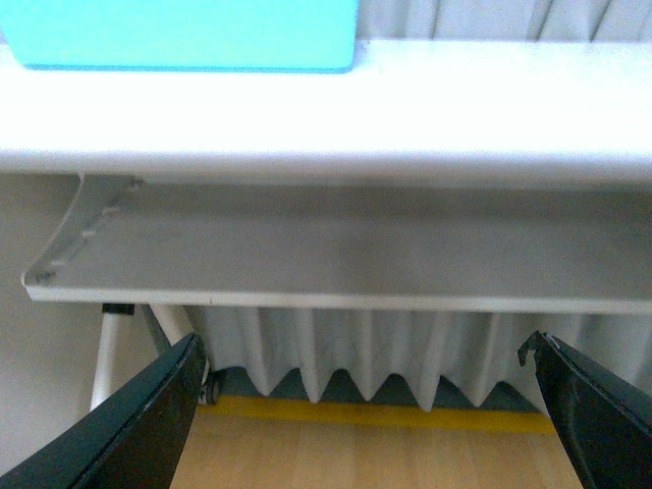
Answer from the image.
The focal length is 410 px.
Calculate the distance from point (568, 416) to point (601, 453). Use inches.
0.3in

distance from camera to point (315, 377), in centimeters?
87.6cm

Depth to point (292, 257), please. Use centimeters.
47.3cm

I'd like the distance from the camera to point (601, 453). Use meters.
0.078m

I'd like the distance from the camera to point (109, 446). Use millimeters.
64mm

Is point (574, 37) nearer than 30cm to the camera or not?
nope

